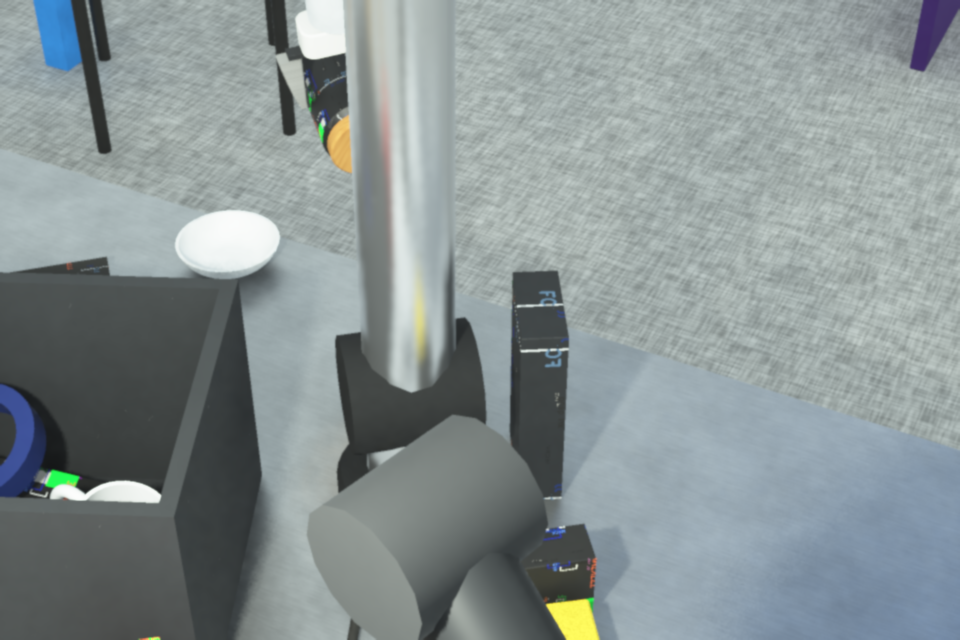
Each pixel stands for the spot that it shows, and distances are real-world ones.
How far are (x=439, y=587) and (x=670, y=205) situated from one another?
2.463 m

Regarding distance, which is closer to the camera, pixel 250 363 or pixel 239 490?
pixel 239 490

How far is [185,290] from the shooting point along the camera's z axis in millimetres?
1250

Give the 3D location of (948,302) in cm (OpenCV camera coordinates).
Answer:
(85.0, -3.2, 285.3)

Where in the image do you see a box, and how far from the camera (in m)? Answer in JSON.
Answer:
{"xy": [539, 376], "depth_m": 1.280}

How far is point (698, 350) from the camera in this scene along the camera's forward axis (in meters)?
2.749

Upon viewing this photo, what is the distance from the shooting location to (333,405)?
4.813 feet

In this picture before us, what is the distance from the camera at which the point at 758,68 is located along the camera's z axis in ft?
11.464

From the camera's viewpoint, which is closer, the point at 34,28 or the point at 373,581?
the point at 373,581

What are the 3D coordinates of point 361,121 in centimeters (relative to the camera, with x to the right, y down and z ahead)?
(-8.2, -13.7, 108.9)

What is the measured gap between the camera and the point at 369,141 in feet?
3.594

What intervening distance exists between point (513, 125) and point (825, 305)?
81.9 cm

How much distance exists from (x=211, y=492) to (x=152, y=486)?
222 millimetres

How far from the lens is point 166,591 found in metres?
1.105

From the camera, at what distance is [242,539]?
1310 millimetres

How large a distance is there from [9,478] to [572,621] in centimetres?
45.5

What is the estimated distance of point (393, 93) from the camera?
3.481ft

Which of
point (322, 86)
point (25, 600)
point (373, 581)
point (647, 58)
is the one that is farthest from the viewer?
point (647, 58)
